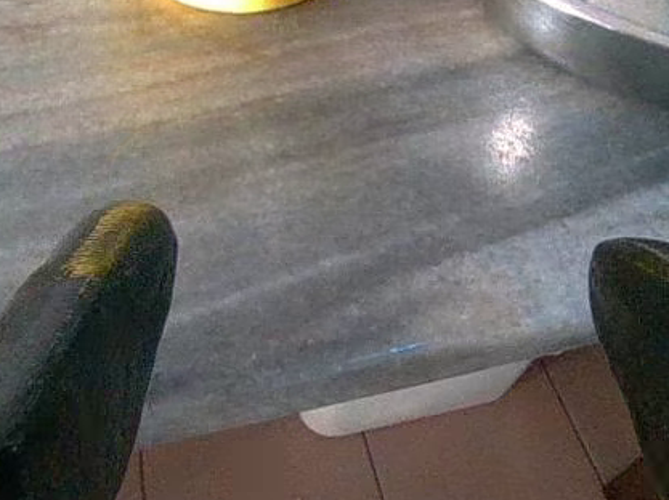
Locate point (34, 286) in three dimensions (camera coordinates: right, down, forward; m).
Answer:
(-0.035, 0.004, 0.075)

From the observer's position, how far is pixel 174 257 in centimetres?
10.3

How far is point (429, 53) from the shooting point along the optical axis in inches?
6.80

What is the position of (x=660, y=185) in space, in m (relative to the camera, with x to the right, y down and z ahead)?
(0.075, -0.015, 0.149)

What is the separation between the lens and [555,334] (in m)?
0.13

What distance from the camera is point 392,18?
181 mm

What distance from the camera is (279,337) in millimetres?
119

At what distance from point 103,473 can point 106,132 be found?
0.09 meters

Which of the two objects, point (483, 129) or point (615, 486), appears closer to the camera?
point (483, 129)

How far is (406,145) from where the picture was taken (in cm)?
15.1

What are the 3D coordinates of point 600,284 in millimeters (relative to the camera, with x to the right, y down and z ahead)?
(39, 5, 97)

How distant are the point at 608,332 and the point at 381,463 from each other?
2.579 ft

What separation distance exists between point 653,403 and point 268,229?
78 millimetres

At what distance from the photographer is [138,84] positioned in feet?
0.52

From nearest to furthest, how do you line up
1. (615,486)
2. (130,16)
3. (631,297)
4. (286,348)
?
(631,297), (286,348), (130,16), (615,486)

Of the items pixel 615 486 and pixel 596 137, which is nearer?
pixel 596 137

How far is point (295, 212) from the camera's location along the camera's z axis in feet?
0.45

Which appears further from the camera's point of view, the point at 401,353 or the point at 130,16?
the point at 130,16

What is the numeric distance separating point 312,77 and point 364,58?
1.6 cm

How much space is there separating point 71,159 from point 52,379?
9.1cm

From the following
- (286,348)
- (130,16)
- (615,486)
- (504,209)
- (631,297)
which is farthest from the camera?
(615,486)

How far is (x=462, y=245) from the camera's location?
5.30 inches

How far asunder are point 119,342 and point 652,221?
116 mm
